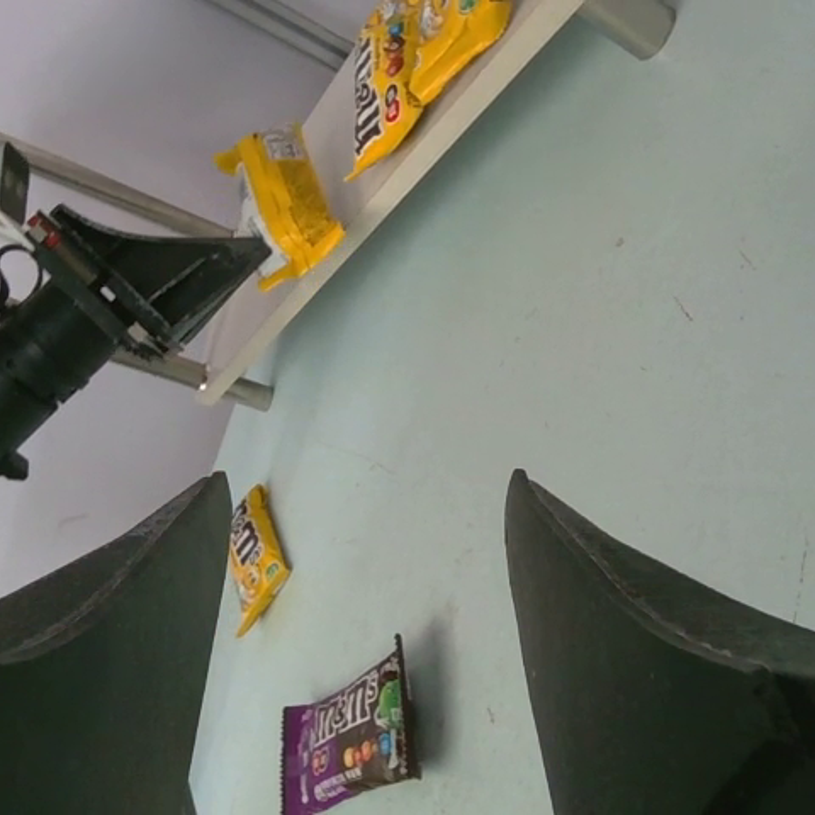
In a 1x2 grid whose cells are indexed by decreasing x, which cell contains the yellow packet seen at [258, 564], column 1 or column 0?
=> Column 1
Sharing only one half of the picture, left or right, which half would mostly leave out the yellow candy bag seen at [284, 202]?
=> Right
